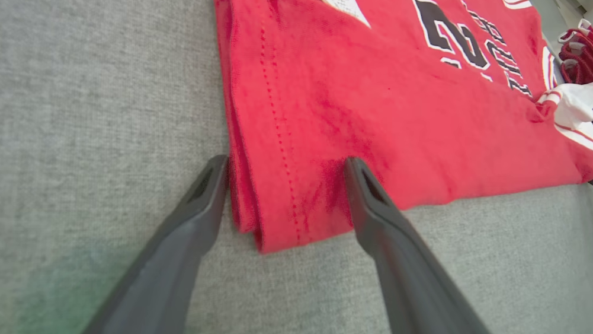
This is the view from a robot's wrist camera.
Query: Which one is farther, camera-wise: point (174, 3) or point (335, 79)?
Result: point (335, 79)
Query: Would you say point (92, 184) is behind point (241, 10), depth-wise, from the camera's view? Reply YES or NO.
Result: NO
Query: the camera and point (275, 30) less than 6.5 cm apart? Reply YES or NO.
Result: NO
Query: Point (576, 50) is how far from the camera? Answer in centimeters. Leave out the unit.
Result: 40
Query: What's the z-distance of point (3, 126) from the camera? Answer in centimeters. Leave out the unit.
Result: 7
Query: How far apart are point (275, 30) and point (335, 79) in real space, point to point? Answer in centimeters. Leave out the unit.
Result: 3
